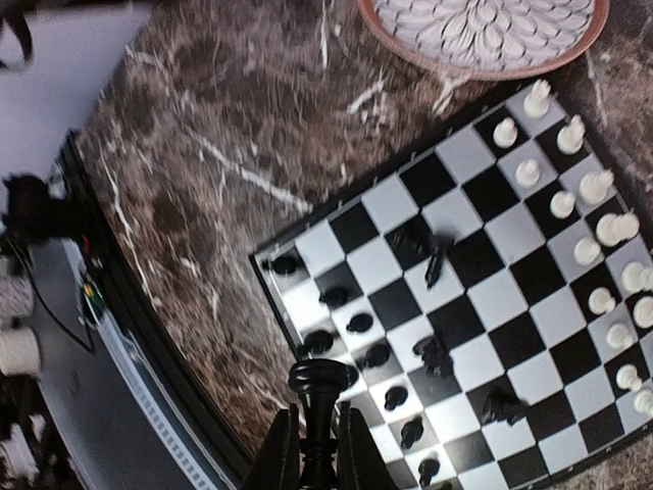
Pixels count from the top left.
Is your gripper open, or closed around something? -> It's closed around a black chess piece.
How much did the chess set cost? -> Can't tell from the photo.
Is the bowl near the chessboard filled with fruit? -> No, there's no fruit in the bowl.
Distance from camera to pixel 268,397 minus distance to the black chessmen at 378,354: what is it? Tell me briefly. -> About 0.063 m further away.
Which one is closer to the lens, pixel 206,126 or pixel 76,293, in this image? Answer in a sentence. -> The nearer one is pixel 206,126.
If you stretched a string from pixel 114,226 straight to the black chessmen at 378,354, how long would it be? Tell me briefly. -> Somewhere around 0.381 m.
